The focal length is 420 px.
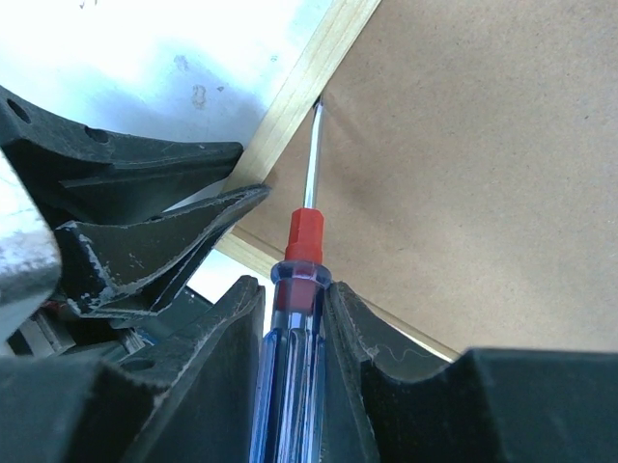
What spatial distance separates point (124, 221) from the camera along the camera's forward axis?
0.162 m

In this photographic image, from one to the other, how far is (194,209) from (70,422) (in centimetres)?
12.6

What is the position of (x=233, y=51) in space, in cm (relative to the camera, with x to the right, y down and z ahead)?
(-3.4, -8.0, 18.4)

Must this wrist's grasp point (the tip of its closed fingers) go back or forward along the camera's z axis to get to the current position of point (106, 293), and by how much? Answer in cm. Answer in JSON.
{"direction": "back", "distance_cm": 5.2}

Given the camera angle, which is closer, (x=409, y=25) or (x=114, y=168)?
(x=114, y=168)

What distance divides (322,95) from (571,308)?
0.603ft

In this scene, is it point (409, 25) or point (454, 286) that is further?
point (454, 286)

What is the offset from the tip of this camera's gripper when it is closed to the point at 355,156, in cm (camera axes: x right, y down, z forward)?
(2.9, -5.4, 5.3)

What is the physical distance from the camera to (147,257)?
11.5 centimetres

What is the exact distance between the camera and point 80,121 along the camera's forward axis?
0.211 m

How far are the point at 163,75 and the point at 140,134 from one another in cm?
3.4

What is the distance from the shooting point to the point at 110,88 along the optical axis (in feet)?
0.655

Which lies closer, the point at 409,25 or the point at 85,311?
the point at 85,311

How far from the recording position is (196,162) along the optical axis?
169mm

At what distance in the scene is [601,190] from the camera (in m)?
0.197

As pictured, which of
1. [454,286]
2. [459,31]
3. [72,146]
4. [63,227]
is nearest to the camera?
[63,227]

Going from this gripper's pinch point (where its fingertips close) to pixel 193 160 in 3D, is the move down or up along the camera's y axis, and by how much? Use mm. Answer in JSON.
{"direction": "up", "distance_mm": 47}

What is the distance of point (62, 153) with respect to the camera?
110 millimetres

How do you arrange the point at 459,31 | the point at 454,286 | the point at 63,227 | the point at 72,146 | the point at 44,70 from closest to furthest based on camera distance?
the point at 63,227
the point at 72,146
the point at 459,31
the point at 44,70
the point at 454,286

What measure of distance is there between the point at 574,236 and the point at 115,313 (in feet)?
0.696

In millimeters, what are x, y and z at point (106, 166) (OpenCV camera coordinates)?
(-63, -20, 129)

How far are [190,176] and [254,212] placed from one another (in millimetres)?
58

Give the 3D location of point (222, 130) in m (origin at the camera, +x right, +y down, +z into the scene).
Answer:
(-0.043, -0.050, 0.206)

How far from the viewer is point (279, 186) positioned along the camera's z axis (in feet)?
0.710

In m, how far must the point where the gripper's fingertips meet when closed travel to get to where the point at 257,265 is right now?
0.094

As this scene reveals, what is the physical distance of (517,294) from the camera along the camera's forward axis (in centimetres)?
23.7

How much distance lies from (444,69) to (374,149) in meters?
0.045
